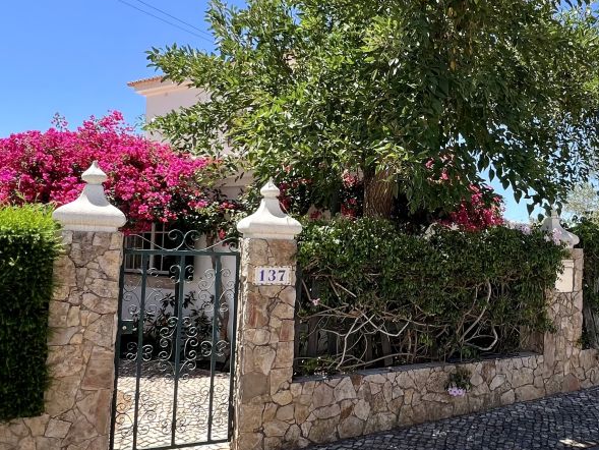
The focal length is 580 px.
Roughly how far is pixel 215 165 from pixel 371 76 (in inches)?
129

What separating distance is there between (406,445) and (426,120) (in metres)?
3.06

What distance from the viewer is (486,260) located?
21.0 ft

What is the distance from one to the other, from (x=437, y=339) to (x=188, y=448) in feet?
9.24

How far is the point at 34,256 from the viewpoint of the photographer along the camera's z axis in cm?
483

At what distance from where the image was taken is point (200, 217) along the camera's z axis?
10021 mm

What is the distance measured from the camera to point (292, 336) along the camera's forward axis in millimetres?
5466

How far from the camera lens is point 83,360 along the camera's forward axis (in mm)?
4936

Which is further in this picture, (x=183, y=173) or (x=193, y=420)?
(x=183, y=173)

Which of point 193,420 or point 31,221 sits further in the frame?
point 193,420

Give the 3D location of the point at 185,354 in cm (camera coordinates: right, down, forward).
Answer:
(-161, 192, 916)

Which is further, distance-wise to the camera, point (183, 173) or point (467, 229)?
point (183, 173)

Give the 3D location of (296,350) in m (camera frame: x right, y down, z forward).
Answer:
(0.01, 1.28, 6.06)

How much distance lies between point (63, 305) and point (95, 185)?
38.9 inches

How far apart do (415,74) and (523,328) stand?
3689 mm

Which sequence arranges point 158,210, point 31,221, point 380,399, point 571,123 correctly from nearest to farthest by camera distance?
point 31,221 → point 380,399 → point 571,123 → point 158,210

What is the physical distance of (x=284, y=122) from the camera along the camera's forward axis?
19.7 ft

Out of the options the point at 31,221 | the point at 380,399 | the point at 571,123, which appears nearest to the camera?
the point at 31,221

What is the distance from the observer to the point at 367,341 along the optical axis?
615cm

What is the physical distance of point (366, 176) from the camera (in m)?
7.17

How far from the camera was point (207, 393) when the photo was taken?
7825 millimetres

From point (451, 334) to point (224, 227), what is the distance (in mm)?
4522

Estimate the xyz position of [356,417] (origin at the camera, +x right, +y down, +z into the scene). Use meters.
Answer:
(0.60, 1.91, 5.80)
